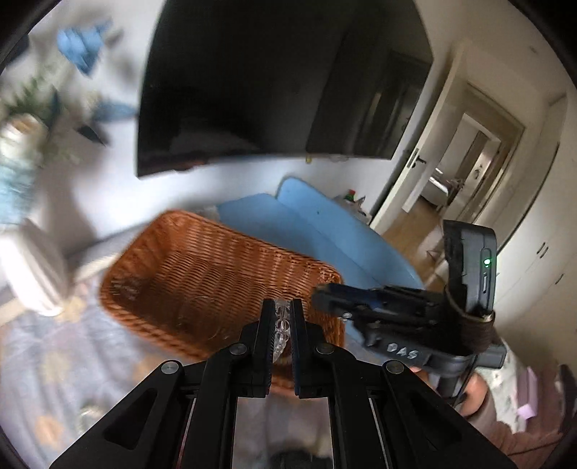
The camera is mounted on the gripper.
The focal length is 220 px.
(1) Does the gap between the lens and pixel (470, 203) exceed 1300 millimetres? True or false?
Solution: True.
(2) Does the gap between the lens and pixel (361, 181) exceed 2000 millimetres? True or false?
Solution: False.
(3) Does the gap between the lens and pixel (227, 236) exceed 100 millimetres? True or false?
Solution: True.
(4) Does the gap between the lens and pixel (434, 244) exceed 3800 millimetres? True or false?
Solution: False.
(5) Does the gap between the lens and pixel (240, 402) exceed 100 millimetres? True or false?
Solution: True.
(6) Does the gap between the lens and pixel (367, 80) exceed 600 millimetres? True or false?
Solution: False.
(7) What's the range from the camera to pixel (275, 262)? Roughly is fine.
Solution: 328 millimetres.
